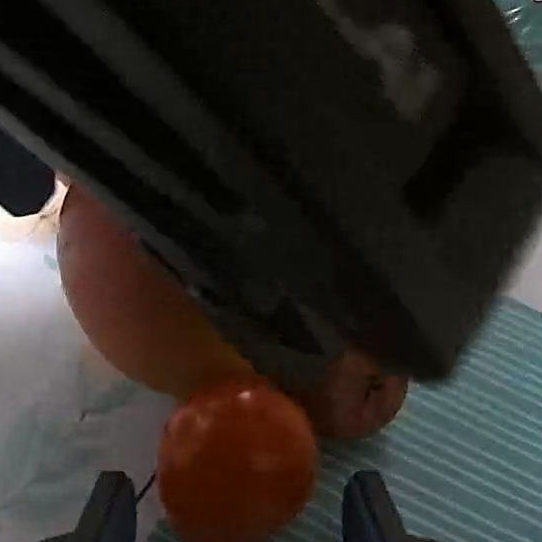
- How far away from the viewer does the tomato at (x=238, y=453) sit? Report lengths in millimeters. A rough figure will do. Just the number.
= 110
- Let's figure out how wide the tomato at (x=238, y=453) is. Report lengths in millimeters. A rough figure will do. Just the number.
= 32
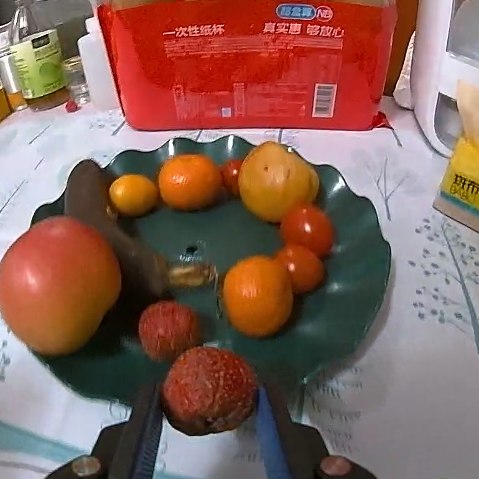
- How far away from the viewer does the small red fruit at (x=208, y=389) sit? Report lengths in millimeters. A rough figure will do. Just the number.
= 110
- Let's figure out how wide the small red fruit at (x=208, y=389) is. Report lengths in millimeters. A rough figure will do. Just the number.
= 29
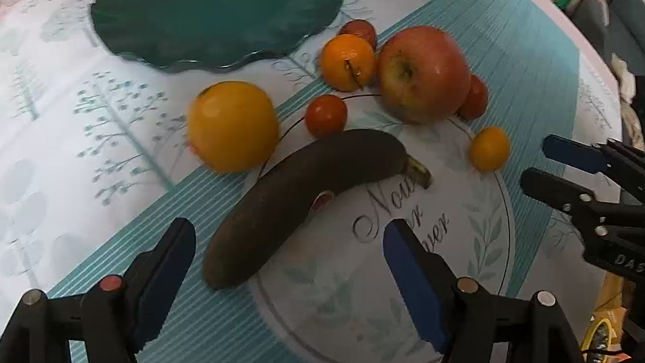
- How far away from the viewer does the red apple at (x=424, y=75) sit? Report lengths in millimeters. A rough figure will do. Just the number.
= 166
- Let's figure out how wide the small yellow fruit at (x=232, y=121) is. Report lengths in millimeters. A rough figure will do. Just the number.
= 49
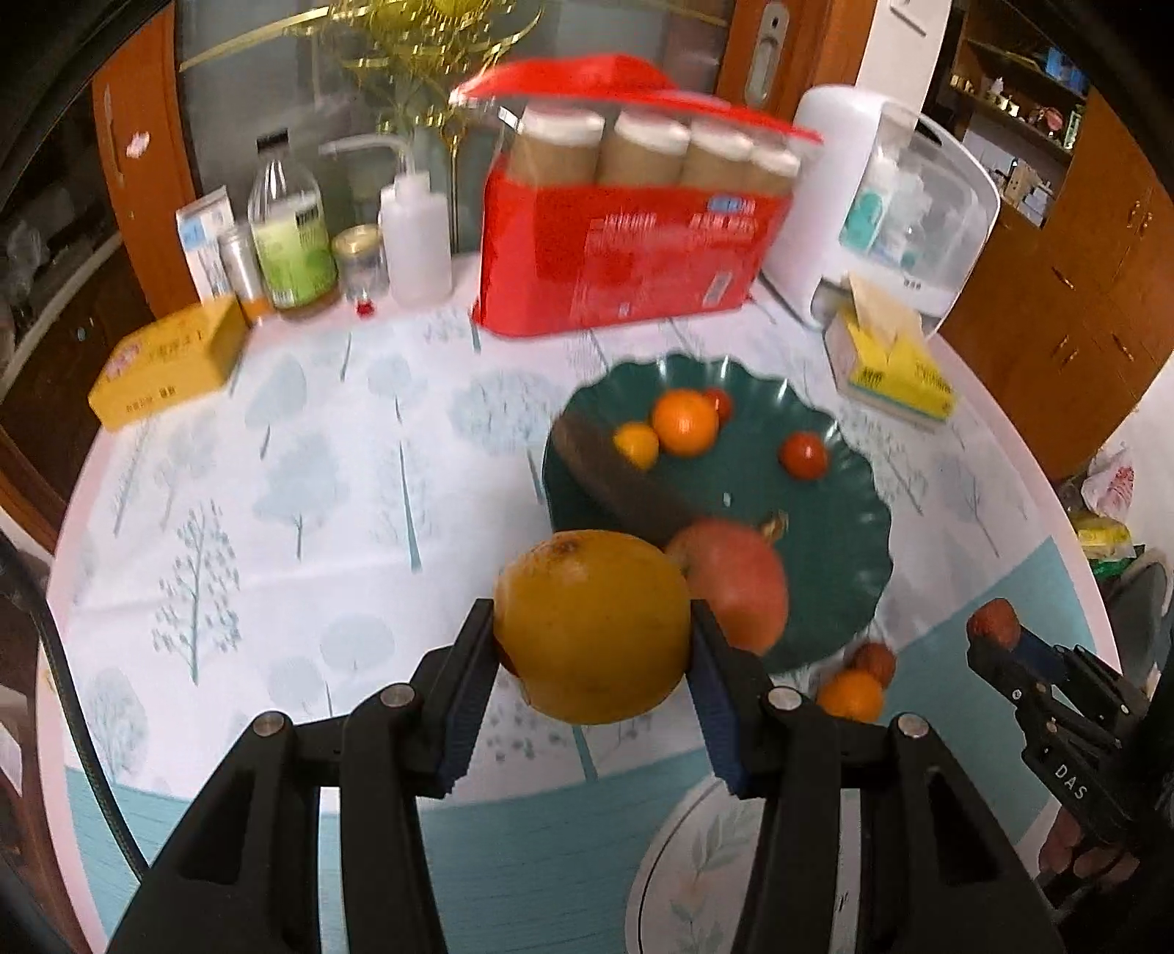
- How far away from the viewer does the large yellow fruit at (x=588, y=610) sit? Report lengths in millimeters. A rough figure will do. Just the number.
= 94
